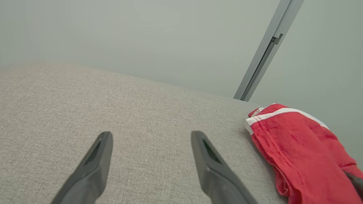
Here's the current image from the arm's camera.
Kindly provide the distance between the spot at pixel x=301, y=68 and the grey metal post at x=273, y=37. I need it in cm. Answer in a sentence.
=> As the crow flies, the spot at pixel x=301, y=68 to the grey metal post at x=273, y=37 is 16.6 cm.
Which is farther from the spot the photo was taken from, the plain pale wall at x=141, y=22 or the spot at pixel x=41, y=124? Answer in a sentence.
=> Checking the plain pale wall at x=141, y=22 against the spot at pixel x=41, y=124, the farther from the camera turns out to be the plain pale wall at x=141, y=22.
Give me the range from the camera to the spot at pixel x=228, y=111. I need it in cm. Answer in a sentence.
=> In this image, the depth of the spot at pixel x=228, y=111 is roughly 39.5 cm.
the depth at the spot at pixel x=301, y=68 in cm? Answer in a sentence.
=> From the viewpoint of this photo, the spot at pixel x=301, y=68 is 79.9 cm away.
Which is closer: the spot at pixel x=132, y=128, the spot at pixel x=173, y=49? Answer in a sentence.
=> Of the spot at pixel x=132, y=128 and the spot at pixel x=173, y=49, the lower depth value goes to the spot at pixel x=132, y=128.
